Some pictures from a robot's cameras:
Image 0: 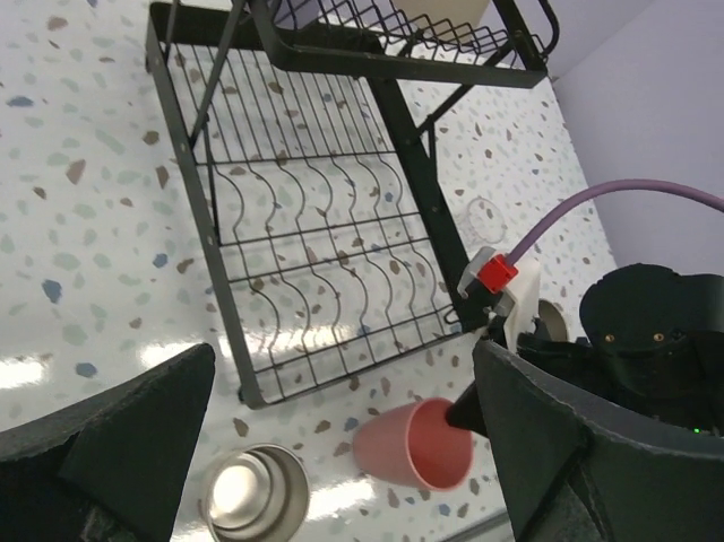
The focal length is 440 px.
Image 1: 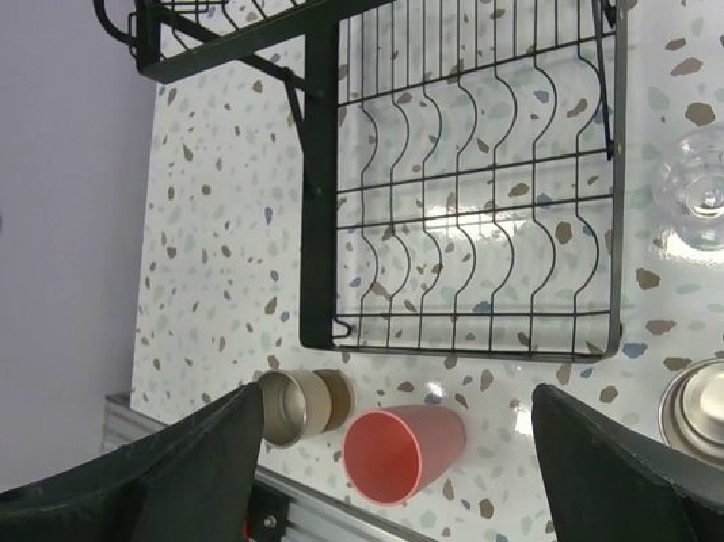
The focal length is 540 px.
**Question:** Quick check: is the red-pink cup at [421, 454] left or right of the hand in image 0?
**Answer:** right

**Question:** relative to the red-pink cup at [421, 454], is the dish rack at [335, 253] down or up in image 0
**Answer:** up

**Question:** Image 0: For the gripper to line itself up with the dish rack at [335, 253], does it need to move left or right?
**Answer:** left

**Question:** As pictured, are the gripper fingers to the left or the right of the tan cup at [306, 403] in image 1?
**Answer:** right

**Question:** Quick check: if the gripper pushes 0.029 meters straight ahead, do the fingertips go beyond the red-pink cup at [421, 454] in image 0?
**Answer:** no

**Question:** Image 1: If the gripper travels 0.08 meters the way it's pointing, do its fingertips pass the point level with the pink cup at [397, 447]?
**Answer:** no

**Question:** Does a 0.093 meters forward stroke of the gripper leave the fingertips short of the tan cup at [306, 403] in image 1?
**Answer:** yes

